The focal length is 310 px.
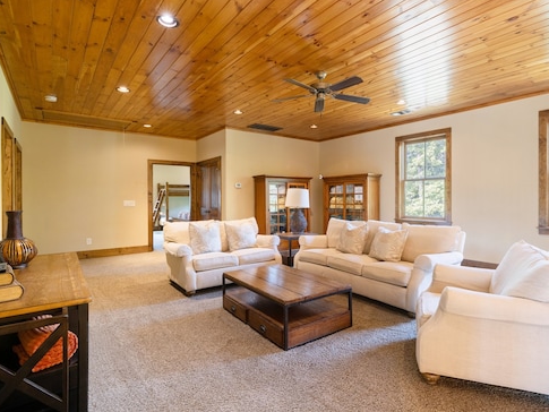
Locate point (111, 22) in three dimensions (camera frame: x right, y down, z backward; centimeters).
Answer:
(-131, -149, -261)

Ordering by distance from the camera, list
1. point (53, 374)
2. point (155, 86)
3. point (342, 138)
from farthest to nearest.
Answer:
point (342, 138), point (155, 86), point (53, 374)

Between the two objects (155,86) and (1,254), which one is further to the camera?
(155,86)

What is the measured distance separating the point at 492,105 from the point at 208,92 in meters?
4.19

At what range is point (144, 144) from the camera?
696cm

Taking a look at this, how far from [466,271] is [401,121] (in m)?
3.92

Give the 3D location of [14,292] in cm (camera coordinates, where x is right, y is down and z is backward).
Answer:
(-121, 40, -155)

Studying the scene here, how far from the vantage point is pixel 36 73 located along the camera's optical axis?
373cm

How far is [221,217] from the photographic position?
6.42m

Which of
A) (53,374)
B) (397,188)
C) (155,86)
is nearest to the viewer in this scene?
(53,374)

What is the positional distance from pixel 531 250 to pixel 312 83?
9.33ft

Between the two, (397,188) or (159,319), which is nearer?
(159,319)

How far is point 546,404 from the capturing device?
1755 millimetres

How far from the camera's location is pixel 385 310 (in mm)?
3291

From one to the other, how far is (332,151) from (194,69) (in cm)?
441

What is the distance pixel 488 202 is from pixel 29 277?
17.9 feet

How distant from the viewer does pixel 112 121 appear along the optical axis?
5982mm

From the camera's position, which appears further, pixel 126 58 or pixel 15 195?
pixel 15 195

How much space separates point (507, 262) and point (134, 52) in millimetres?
3774

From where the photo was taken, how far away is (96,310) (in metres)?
3.52

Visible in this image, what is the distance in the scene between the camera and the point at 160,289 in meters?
4.26

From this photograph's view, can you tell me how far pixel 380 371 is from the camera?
2.15 m

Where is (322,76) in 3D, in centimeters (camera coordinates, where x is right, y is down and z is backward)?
(56, -150, -355)
